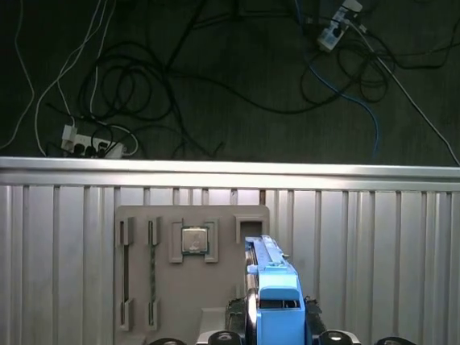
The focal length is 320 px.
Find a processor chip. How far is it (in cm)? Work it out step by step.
Pixel: (192, 239)
Edge pixels: (194, 226), (194, 254)
Size in the image = 254 - 226 = 28 px
Actual size ≈ 3.6 cm
Depth = focal length · actual size / size in the image = 320 · 3.6 / 28 = 41.1 cm
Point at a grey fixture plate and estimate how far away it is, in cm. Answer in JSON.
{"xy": [161, 320], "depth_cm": 42.9}
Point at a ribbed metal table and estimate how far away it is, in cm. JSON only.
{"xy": [387, 263], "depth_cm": 46.0}
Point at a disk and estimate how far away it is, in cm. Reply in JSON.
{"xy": [278, 328], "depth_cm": 13.0}
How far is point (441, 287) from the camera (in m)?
0.466
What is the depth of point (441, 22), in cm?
130.9
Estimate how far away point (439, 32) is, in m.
1.309
